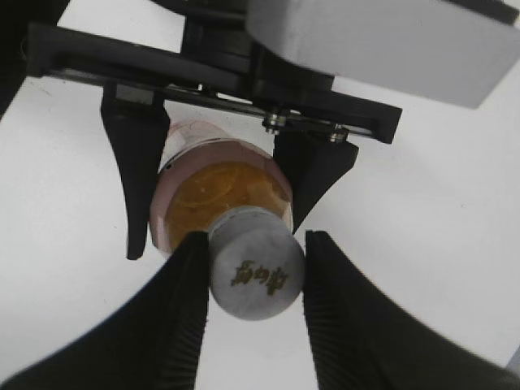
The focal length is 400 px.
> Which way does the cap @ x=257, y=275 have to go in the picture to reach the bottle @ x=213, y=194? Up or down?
up
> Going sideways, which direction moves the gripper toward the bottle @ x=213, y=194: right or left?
left
